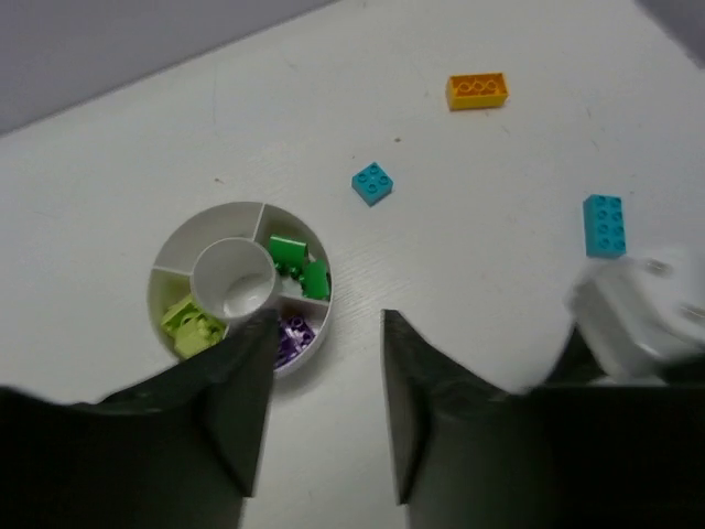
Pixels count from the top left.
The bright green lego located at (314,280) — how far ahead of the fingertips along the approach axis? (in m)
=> 0.136 meters
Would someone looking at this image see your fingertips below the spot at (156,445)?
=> No
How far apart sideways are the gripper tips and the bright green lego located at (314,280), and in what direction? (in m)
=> Left by 0.020 meters
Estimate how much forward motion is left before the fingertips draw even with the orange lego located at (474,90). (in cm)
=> 38.6 centimeters
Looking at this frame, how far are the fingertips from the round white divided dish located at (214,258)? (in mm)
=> 206 millimeters
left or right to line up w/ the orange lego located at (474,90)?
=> Right
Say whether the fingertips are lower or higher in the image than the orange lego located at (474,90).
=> Lower
